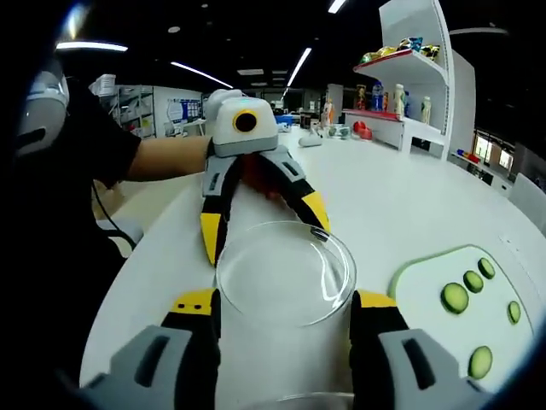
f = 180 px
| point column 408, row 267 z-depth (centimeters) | 12.9 |
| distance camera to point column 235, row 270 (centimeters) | 14.2 |
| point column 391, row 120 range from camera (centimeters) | 67.5 |
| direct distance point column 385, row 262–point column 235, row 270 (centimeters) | 13.7 |
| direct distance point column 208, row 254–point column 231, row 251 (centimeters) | 2.5 |
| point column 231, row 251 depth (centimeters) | 16.2 |
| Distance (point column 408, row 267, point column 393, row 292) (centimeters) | 3.5 |
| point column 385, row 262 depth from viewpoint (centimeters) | 14.5 |
